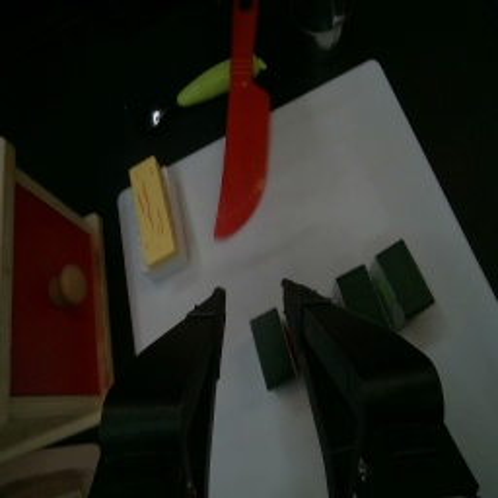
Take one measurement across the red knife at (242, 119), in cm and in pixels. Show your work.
Actual size ~ 4.3 cm
Opposite edges: (228, 118), (268, 122)
Apparent size = sqrt((268 - 228)**2 + (122 - 118)**2) = 40 px
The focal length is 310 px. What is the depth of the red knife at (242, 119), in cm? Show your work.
Depth = focal length * actual size / apparent size = 310 * 4.3 / 40 = 33.3 cm
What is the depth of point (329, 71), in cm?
31.2
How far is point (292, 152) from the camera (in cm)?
29.6
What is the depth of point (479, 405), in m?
0.217
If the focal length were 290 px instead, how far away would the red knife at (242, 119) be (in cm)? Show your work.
Depth = focal length * actual size / apparent size = 290 * 4.3 / 40 = 31.2 cm
